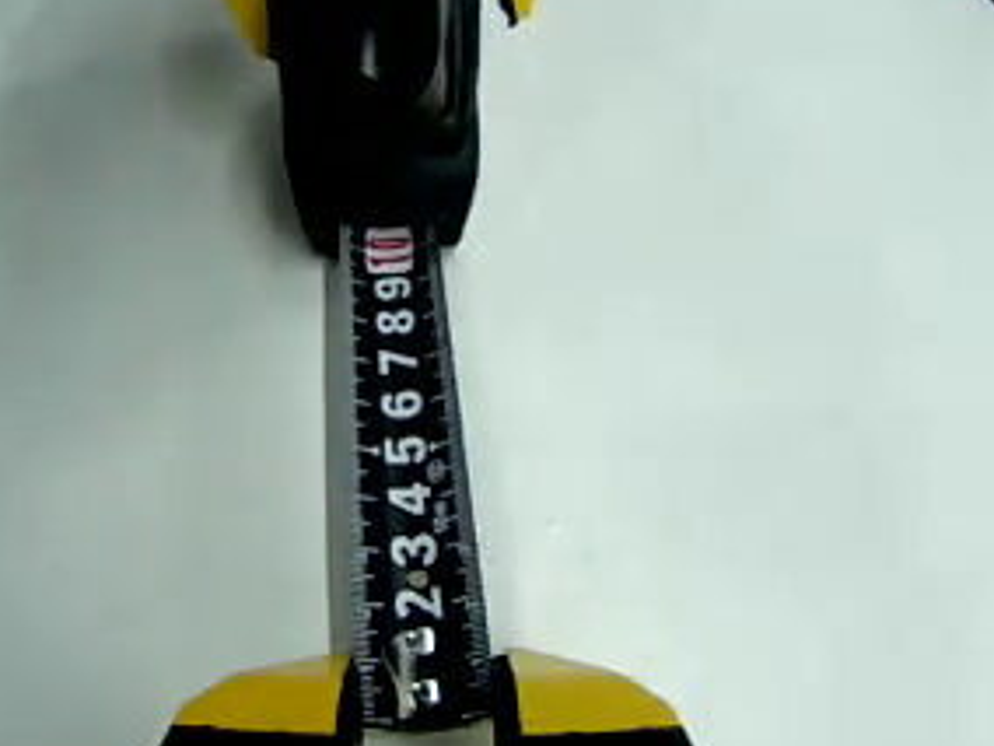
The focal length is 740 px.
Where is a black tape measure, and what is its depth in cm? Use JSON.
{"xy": [414, 569], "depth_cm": 12.4}
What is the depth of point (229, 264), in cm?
18.2
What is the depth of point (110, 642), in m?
0.13
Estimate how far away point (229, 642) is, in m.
0.13
